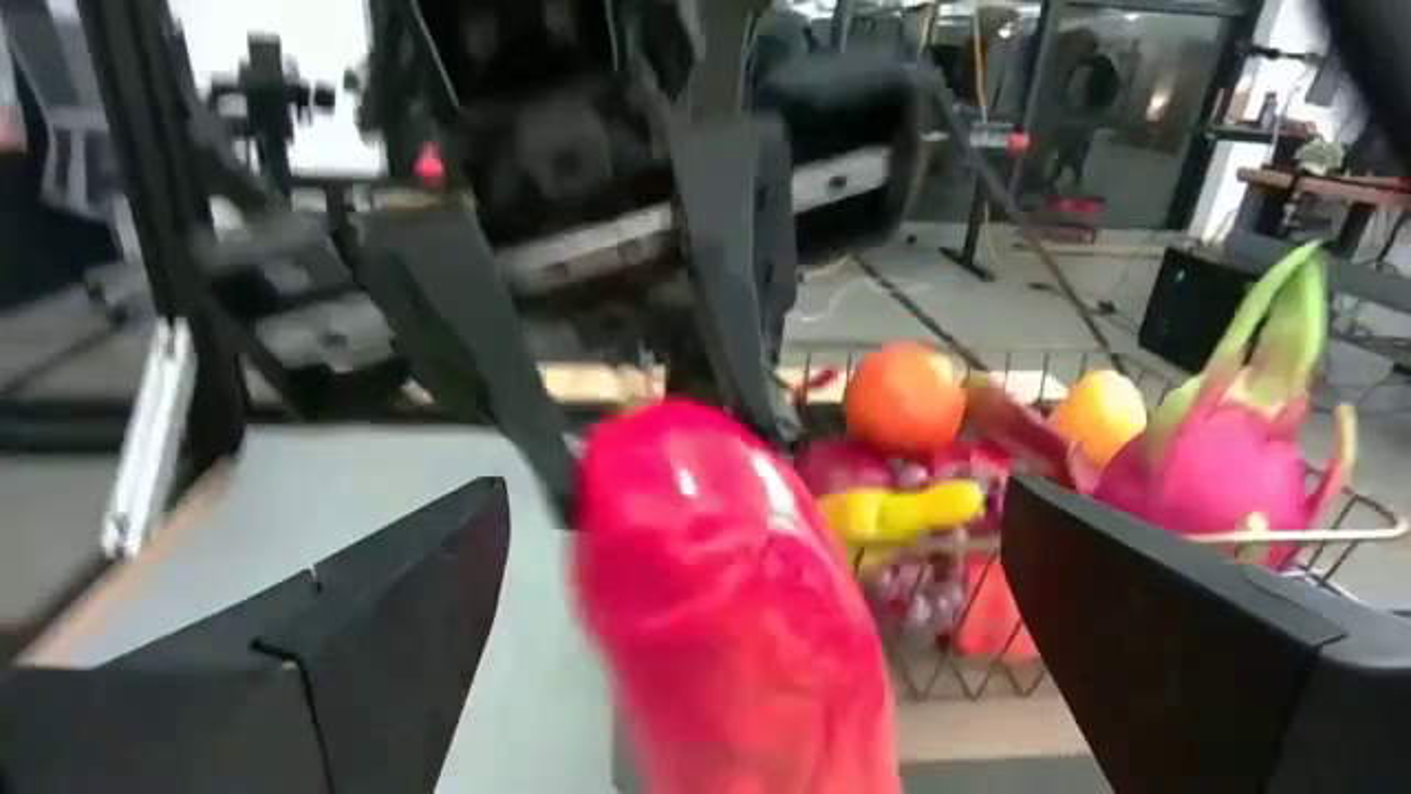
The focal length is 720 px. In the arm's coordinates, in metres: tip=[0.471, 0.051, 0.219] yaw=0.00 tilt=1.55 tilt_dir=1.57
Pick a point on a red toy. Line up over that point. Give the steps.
Red toy: pixel (728, 596)
Spot straight below the gripper: (762, 586)
Error right in the picture ≈ -0.005 m
Error up in the picture ≈ -0.001 m
Picture right, in the arm's axes = (cos(yaw), sin(yaw)) = (cos(0.00), sin(0.00)) = (1.000, 0.000)
Picture up, in the arm's axes = (-sin(yaw), cos(yaw)) = (0.000, 1.000)
Move = error right * picture right + error up * picture up = -0.005 * (1.000, 0.000) + (-0.001) * (0.000, 1.000) = (-0.005, -0.001) m
Target = tip + move = (0.471, 0.051) + (-0.005, -0.001) = (0.466, 0.050) m
Distance to move = sqrt((-0.005)^2 + (-0.001)^2) = 0.005 m
Lined up to begin with (within 0.02 m)? 0.005 < 0.02, so yes
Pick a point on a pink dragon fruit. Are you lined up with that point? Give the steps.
Pink dragon fruit: pixel (1235, 475)
Spot straight below the gripper: (762, 586)
Error right in the picture ≈ 0.233 m
Error up in the picture ≈ 0.187 m
Picture right, in the arm's axes = (cos(yaw), sin(yaw)) = (cos(0.00), sin(0.00)) = (1.000, 0.000)
Picture up, in the arm's axes = (-sin(yaw), cos(yaw)) = (0.000, 1.000)
Move = error right * picture right + error up * picture up = 0.233 * (1.000, 0.000) + 0.187 * (0.000, 1.000) = (0.233, 0.187) m
Target = tip + move = (0.471, 0.051) + (0.233, 0.187) = (0.704, 0.238) m
Distance to move = sqrt(0.233^2 + 0.187^2) = 0.299 m
Lined up (within 0.02 m)? 0.299 >= 0.02, so no
